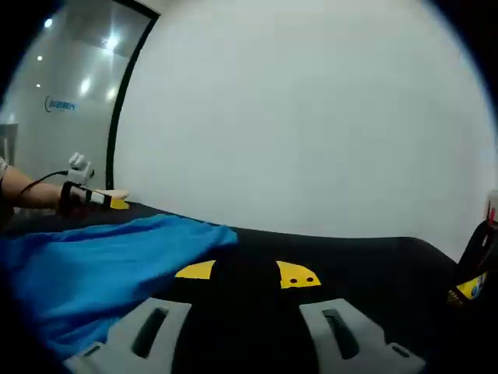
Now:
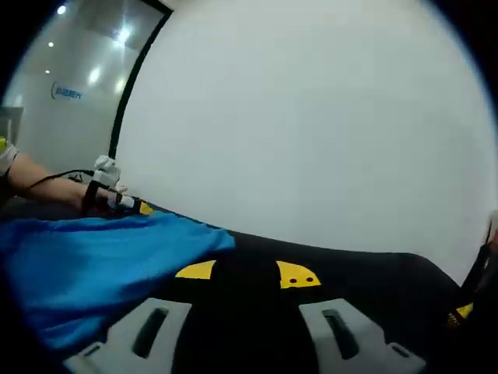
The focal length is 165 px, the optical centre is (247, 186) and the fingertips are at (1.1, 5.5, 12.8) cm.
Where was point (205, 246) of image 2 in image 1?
[207, 243]
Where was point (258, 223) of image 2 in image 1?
[258, 217]
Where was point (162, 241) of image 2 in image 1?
[165, 242]
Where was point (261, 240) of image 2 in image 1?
[262, 234]
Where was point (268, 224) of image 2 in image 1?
[267, 218]
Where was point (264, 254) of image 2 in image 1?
[265, 249]
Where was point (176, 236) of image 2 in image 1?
[179, 236]
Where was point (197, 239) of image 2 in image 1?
[199, 237]
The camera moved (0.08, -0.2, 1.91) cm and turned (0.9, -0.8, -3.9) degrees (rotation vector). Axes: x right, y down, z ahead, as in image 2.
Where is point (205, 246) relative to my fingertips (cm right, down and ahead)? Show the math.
Match in image 1: (207, 243)
Lens distortion: small
Without the rotation = (207, 243) rotated by (-0.9, 0.8, 3.9) degrees = (205, 243)
Shift in y = 243 - 246 = -3 px, too small to triangulate
Estimated depth ≈ 23.4 cm
Right of the camera ≈ -6.5 cm
Down from the camera ≈ 9.1 cm
From the fingertips = (right, down, depth) - fingertips = (-6.5, 9.1, 23.4) - (1.1, 5.5, 12.8) = (-7.6, 3.6, 10.6) cm
Is that point where the fingertips would close? no
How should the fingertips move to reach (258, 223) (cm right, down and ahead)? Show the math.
Match in image 1: (258, 217)
Lens distortion: small
Without the rotation = (258, 217) rotated by (-0.9, 0.8, 3.9) degrees = (258, 220)
Shift in y = 220 - 223 = -3 px, too small to triangulate
Estimated depth ≈ 39.2 cm
Right of the camera = (x - centre x) · depth / focal length = (258 - 247) · 39.2 / 165 = 2.6 cm
Down from the camera = (y - centre y) · depth / focal length = (223 - 186) · 39.2 / 165 = 8.8 cm
From the fingertips = (right, down, depth) - fingertips = (2.6, 8.8, 39.2) - (1.1, 5.5, 12.8) = (1.5, 3.3, 26.4) cm
Is that point where the fingertips would close? no
